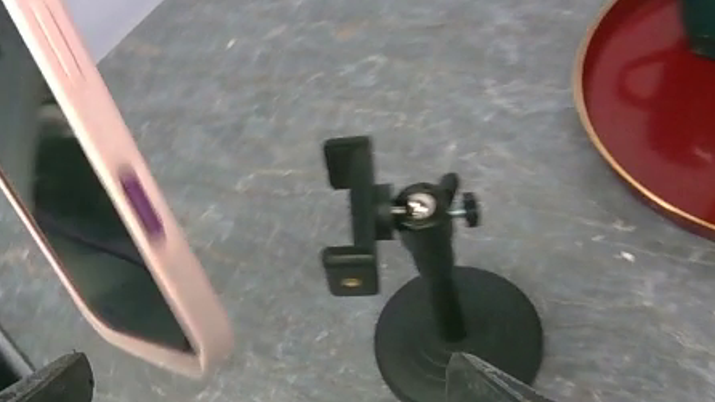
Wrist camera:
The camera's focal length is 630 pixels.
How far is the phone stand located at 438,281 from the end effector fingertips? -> about 21.7 centimetres
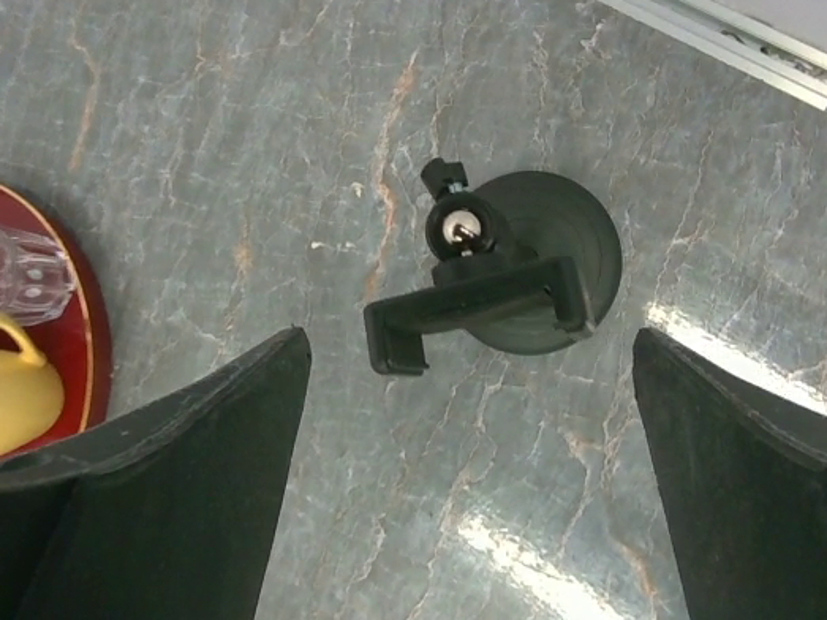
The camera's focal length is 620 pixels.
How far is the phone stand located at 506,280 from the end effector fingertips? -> about 5.0 centimetres
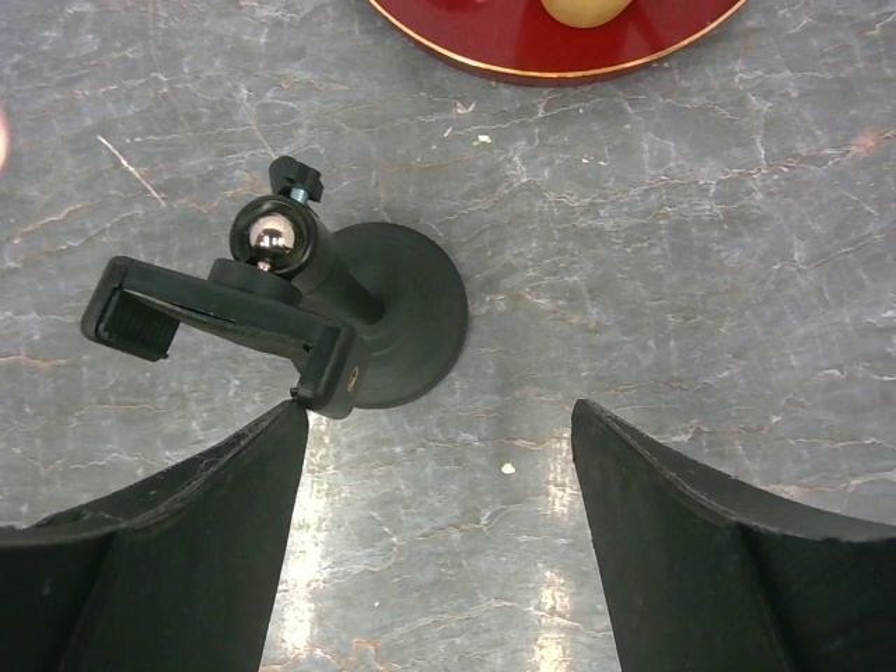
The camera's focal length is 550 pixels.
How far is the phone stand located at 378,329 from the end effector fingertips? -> about 16.9 centimetres
